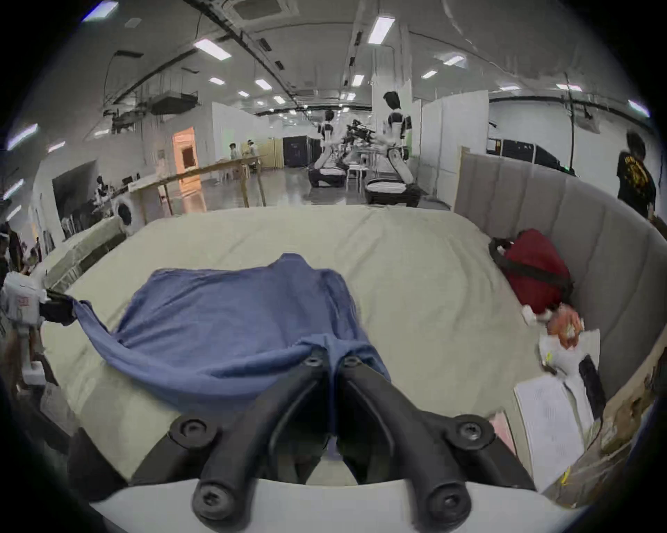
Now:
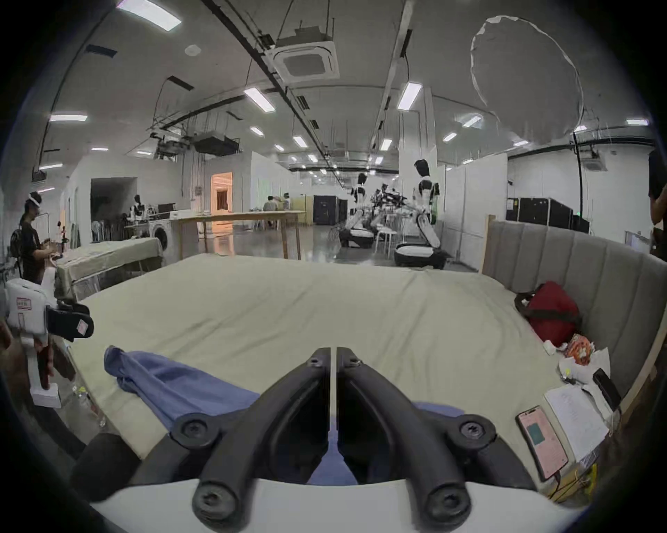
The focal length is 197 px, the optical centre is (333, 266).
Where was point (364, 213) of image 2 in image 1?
[333, 151]
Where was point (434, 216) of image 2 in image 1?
[406, 151]
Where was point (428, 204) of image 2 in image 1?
[399, 137]
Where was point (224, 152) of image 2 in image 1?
[183, 109]
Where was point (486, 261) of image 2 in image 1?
[459, 198]
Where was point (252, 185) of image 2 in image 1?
[216, 136]
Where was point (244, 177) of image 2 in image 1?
[207, 130]
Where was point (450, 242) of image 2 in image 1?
[426, 178]
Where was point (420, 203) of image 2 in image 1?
[390, 136]
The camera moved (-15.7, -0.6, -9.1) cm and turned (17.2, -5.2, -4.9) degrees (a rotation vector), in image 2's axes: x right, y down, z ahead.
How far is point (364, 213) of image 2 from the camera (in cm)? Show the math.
In image 1: (333, 151)
Lens distortion: too large to triangulate
Depth by eye: about 386.6 cm
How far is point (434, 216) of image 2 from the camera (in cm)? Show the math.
In image 1: (406, 151)
Lens distortion: too large to triangulate
Depth by eye: about 237.6 cm
